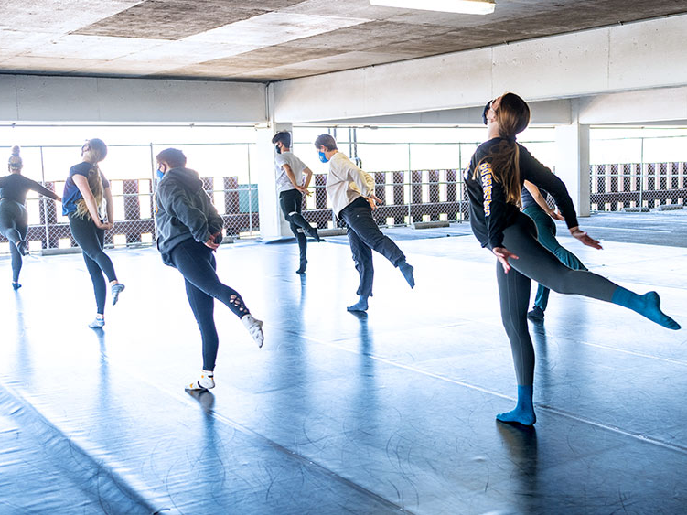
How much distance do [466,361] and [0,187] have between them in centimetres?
599

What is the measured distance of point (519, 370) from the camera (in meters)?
3.90

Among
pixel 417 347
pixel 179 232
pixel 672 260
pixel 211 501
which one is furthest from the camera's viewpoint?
pixel 672 260

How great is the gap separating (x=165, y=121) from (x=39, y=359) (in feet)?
30.4

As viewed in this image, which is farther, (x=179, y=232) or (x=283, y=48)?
(x=283, y=48)

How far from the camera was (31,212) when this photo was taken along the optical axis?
46.0 feet

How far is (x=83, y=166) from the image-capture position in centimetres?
638

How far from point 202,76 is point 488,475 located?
1190cm

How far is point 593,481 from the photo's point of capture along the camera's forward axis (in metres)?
3.24

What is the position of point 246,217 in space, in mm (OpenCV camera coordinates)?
(-1965, -815, 16610)

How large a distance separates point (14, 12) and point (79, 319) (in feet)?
9.85

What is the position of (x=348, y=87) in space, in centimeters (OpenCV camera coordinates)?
(9, -280, 1354)

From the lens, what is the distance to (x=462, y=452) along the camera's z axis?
3.60m

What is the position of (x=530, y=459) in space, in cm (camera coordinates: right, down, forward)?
(79, 86, 350)

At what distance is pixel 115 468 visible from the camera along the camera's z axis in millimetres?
3455

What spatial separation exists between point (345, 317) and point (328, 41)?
459 centimetres

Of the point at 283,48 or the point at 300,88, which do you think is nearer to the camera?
the point at 283,48

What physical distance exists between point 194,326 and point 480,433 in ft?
11.2

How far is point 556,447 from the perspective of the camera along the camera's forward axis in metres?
3.64

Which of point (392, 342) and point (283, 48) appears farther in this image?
point (283, 48)

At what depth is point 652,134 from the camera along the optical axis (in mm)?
28196

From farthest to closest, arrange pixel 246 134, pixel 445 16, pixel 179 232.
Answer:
pixel 246 134
pixel 445 16
pixel 179 232

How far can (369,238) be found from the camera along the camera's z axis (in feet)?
23.0
